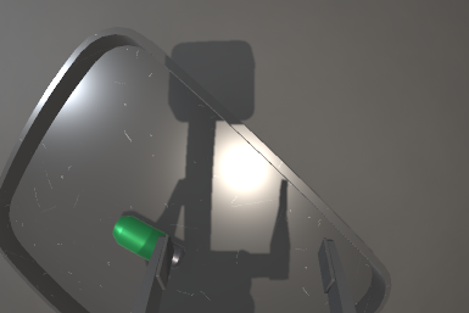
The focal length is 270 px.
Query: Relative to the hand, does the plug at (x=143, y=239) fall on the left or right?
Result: Left.
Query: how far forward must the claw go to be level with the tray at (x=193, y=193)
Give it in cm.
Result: Roughly 7.8 centimetres.
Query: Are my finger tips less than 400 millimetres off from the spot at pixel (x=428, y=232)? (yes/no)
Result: Yes.
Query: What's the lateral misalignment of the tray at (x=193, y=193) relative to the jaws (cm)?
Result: Left: 4.1 centimetres.
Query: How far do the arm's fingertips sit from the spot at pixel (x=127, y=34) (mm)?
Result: Roughly 154 millimetres.
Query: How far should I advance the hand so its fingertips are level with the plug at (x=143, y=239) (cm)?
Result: Roughly 4.1 centimetres.
